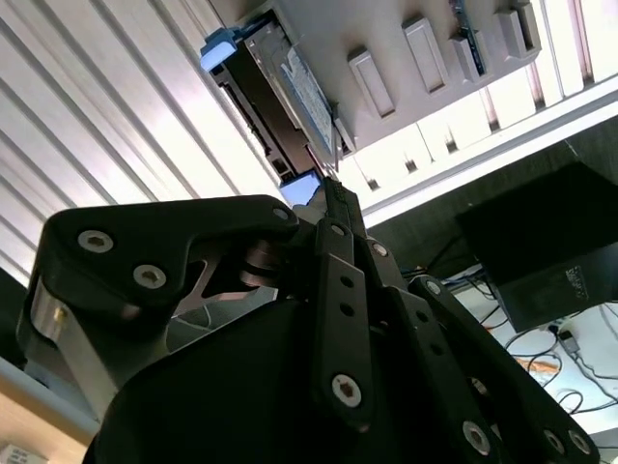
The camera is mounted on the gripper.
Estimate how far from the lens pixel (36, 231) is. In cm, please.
It's about 40.7 centimetres away.
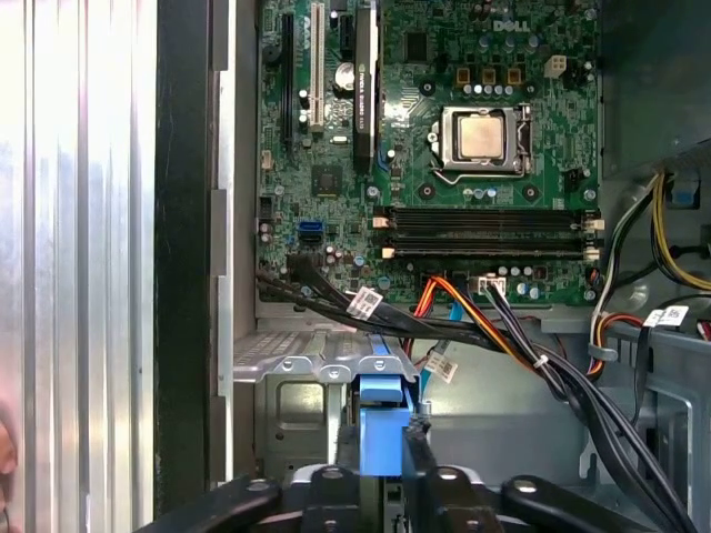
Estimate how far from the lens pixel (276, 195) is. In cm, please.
It's about 31.3 centimetres away.
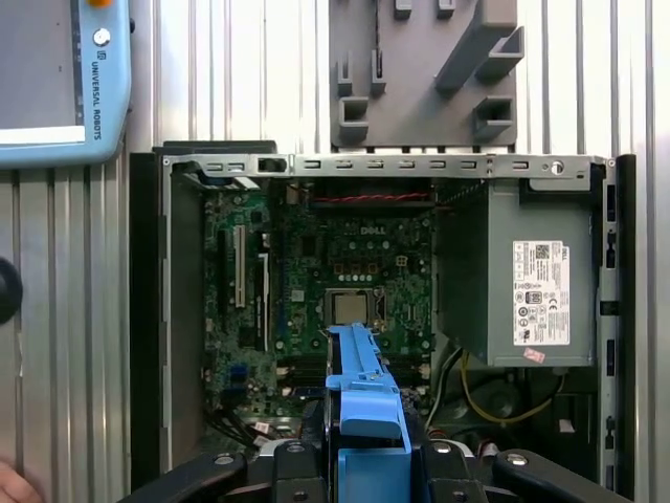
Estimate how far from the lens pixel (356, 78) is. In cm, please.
It's about 45.2 centimetres away.
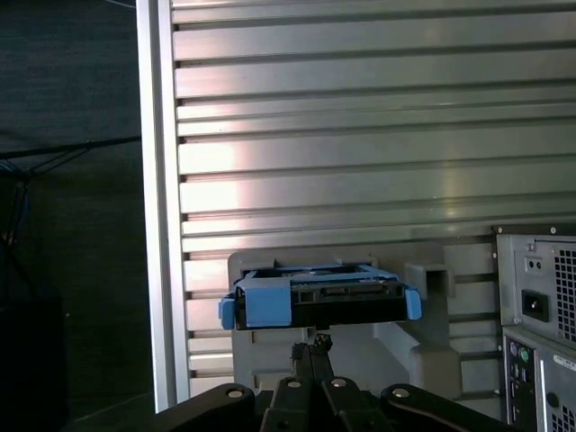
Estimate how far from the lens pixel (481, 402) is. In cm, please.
It's about 35.9 centimetres away.
